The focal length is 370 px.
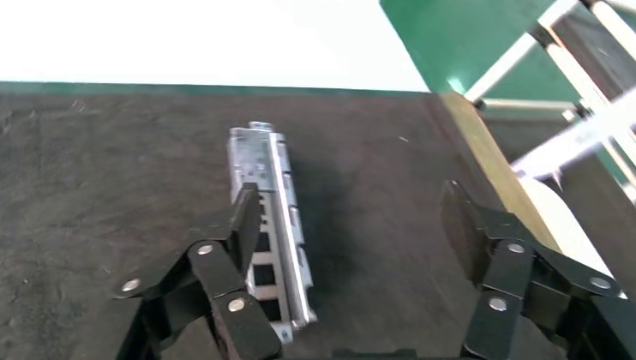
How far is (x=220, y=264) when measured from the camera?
107 mm

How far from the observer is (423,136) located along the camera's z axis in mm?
349

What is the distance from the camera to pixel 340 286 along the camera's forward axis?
9.76 inches

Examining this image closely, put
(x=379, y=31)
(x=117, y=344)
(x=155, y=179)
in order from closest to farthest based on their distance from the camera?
(x=117, y=344) < (x=155, y=179) < (x=379, y=31)

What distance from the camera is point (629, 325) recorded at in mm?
82

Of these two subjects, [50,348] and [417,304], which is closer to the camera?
[50,348]

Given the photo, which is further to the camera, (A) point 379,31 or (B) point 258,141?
(A) point 379,31

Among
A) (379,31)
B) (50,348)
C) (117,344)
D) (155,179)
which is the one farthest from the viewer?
(379,31)

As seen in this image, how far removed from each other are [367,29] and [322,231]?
46.6 centimetres

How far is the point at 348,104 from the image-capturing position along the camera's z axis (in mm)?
334

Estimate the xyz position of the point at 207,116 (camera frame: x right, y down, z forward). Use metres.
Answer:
(-0.078, -0.045, 0.266)

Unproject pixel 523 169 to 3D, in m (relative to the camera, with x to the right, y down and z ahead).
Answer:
(0.276, -0.014, 0.492)

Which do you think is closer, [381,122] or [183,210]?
[183,210]

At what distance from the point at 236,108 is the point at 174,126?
1.92 inches

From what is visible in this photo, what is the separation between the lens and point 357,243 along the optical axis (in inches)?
10.57

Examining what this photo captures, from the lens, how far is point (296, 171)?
10.80 inches

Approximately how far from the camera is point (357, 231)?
0.273 meters

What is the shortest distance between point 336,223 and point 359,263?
33mm

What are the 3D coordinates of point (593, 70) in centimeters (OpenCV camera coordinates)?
(60.6, -24.0, 79.7)

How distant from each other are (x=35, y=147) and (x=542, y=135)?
1.405m

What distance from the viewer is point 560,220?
442 millimetres

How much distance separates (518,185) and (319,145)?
21.2 centimetres

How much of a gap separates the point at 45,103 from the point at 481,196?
33.9 cm
